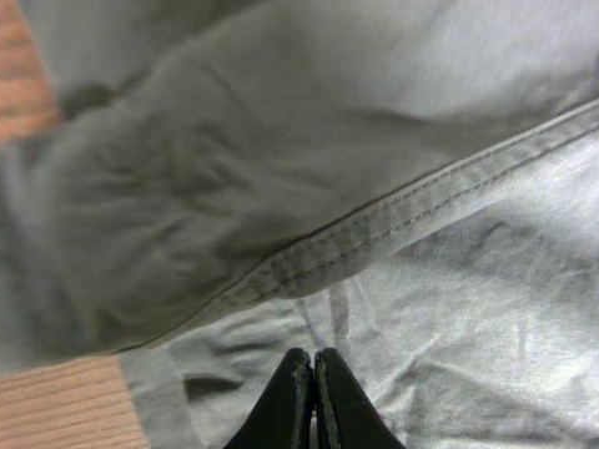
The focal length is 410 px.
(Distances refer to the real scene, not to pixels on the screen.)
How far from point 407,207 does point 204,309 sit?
0.093 meters

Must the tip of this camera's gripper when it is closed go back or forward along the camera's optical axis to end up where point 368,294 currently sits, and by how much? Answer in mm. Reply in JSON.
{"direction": "forward", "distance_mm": 72}

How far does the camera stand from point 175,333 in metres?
0.168

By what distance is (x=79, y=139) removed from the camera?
6.14 inches

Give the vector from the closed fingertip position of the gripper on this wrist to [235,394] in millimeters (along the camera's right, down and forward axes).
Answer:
(-29, 36, 72)

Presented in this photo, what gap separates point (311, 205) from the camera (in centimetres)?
16.4

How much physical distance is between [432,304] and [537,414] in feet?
0.228

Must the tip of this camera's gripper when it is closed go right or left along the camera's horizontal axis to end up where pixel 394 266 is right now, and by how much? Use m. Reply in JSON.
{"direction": "right", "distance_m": 0.037}

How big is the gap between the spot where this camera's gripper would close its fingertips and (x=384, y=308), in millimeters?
79

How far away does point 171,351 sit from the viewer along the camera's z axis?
169 millimetres

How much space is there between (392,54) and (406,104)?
0.065ft

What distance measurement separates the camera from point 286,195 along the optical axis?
16.4 centimetres

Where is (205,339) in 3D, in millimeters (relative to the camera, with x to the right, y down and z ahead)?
(-39, 48, 169)

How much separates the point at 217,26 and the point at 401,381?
0.526 feet

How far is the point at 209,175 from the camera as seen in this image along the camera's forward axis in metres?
0.163

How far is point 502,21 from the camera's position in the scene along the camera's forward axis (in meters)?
0.153

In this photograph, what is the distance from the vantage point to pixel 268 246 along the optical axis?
165 mm

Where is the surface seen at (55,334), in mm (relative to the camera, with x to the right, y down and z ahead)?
(-98, 44, 165)

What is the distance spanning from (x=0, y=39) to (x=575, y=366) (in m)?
0.261

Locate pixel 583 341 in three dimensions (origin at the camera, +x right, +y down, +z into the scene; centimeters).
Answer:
(12.3, 5.1, 16.9)

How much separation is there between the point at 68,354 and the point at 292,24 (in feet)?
0.518

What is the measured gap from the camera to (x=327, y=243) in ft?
0.542
